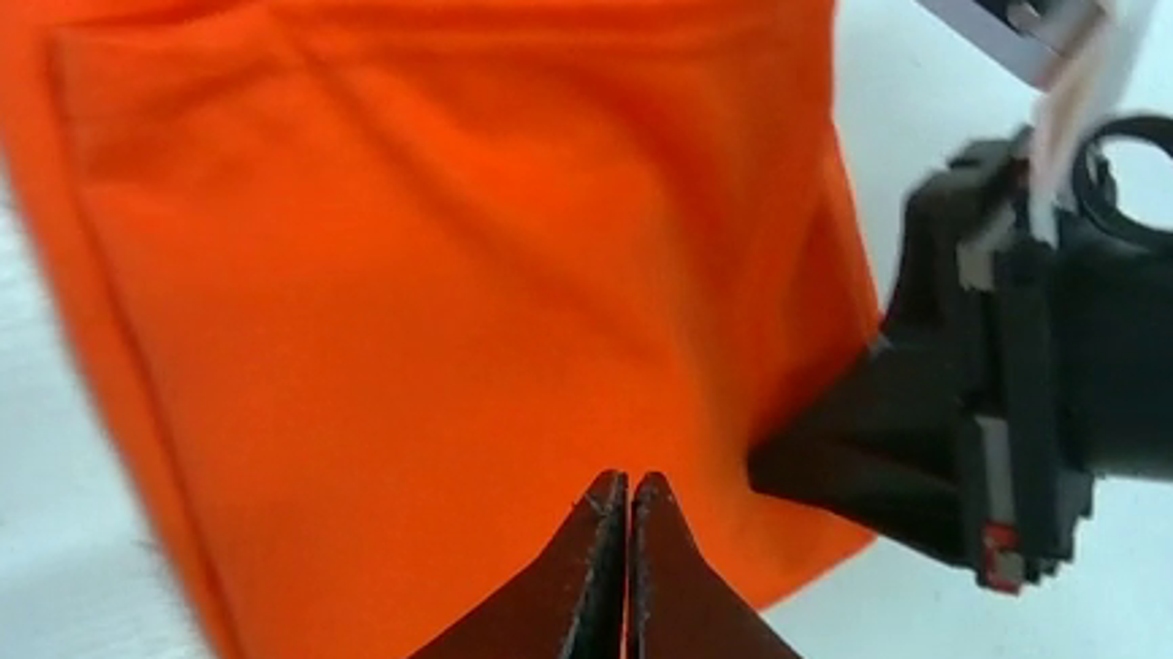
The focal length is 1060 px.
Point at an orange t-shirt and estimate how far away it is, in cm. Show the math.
Pixel: (394, 39)
Edge pixels: (20, 201), (827, 106)
Size in pixels = √((827 − 20)² + (201 − 106)²) = 813 px
Physical size ≈ 20.7 cm
Depth = focal length × physical size / size in pixels = 1060 × 20.7 / 813 = 27.0 cm
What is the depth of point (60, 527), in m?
0.222
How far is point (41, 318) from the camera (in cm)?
22.0
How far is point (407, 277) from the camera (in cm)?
25.5
